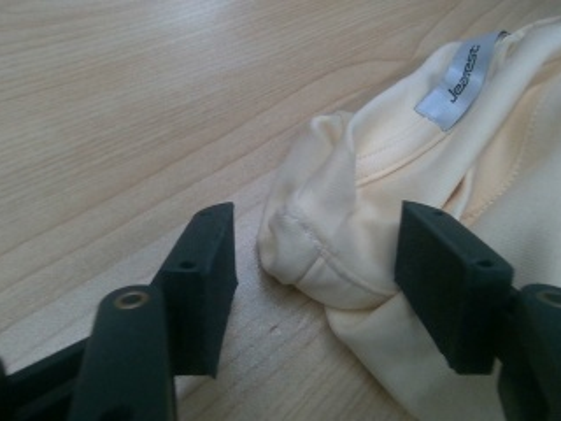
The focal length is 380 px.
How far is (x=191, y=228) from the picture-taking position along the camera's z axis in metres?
0.09

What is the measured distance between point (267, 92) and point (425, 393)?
121 millimetres

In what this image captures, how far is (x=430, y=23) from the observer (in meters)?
0.20

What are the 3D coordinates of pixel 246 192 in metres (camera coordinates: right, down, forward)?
(-0.012, -0.007, 0.135)

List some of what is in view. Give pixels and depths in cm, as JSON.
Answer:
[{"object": "folded hem", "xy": [318, 264], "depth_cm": 10.3}, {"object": "white label", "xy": [460, 83], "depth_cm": 13.8}]

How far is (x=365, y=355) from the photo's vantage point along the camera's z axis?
10.6 cm

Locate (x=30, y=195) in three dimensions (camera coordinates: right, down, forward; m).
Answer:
(-0.081, -0.005, 0.121)

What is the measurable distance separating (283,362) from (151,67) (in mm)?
123

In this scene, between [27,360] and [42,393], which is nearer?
[42,393]

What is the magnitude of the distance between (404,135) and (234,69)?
0.251 ft

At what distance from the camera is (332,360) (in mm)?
114

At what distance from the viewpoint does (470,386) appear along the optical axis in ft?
0.26

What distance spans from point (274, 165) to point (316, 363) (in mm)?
69

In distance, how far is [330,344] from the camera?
116 mm

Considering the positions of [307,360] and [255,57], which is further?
[255,57]

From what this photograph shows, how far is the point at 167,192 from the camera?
13.0 centimetres

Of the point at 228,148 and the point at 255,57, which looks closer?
the point at 228,148

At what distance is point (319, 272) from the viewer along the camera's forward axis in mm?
104
